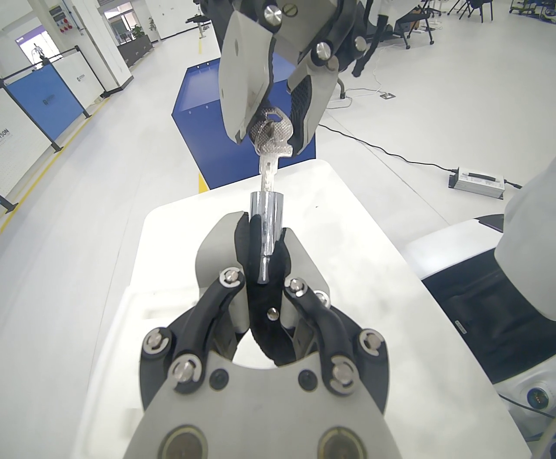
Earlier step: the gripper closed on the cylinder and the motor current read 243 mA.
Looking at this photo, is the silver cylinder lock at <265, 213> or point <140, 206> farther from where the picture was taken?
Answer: point <140, 206>
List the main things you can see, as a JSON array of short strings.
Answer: ["key", "metal cylinder", "two robot grippers", "white table", "blue box-shaped object", "power strip or adapter-like box with a cable", "partition panels", "chairs"]
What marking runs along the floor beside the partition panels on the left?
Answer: A yellow line
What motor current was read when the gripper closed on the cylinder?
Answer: 243 mA
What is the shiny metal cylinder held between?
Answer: The shiny metal cylinder is held between the fingers of your gripper at the bottom of the view.
